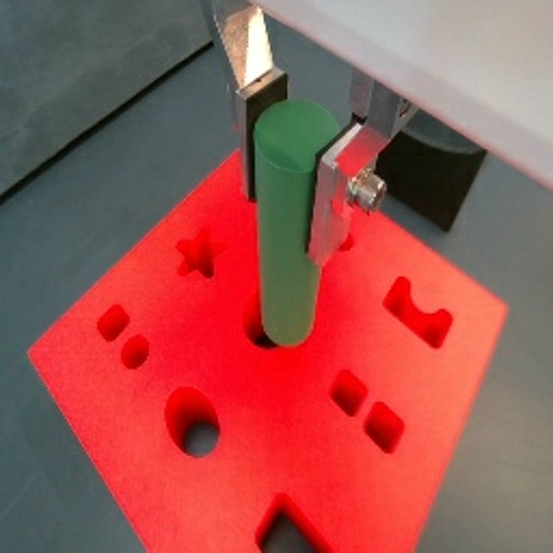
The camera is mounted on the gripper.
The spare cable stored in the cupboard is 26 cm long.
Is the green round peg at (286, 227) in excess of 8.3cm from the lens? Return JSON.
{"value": true}
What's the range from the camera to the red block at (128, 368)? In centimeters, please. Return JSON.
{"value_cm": 21.9}
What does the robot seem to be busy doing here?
Inserting a peg into a hole
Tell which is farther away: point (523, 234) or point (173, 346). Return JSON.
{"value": "point (523, 234)"}
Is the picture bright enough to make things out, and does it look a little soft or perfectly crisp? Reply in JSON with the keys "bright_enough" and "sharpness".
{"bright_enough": true, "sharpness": "a little soft"}
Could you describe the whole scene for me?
A metal gripper holds a green cylinder upright over a bright red board with holes of various shapes, including a star and round openings. The board rests on a dark grey surface, and a pale panel crosses the upper right corner.
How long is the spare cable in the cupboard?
The spare cable is 26 cm long.
